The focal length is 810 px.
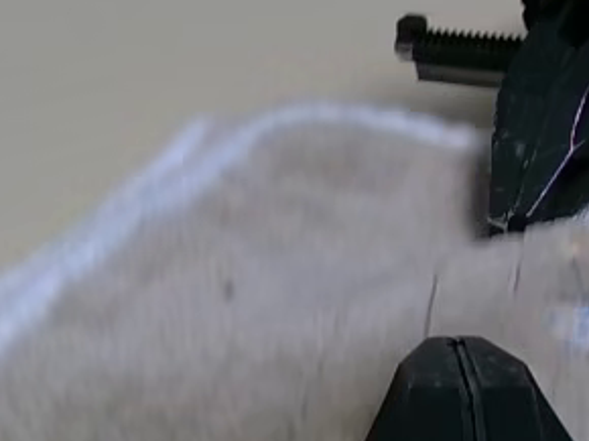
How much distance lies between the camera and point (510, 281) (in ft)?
0.558

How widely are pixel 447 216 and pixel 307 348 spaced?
5.2 cm

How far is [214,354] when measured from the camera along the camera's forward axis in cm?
15.8

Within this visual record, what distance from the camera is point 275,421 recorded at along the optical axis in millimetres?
145

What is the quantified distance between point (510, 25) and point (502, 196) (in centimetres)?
20.6

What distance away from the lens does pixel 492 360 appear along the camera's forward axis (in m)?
0.133

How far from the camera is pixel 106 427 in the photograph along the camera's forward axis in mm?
146

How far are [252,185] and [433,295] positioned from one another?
49 mm

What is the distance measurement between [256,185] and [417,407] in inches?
3.14

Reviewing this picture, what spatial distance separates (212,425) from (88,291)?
0.049m

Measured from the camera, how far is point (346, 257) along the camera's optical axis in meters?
0.188

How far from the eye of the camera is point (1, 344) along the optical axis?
0.527ft

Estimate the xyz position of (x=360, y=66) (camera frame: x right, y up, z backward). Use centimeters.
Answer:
(2.8, 6.2, -32.9)

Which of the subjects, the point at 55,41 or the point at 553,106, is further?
the point at 55,41

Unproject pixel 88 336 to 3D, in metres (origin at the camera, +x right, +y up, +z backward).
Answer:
(-0.041, -0.024, -0.164)

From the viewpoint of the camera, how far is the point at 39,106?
316mm

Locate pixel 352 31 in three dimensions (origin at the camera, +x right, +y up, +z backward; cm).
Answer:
(2.6, 8.2, -35.8)

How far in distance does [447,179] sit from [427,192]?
0.010m

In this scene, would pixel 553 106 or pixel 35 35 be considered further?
pixel 35 35

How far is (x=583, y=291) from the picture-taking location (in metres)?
0.166
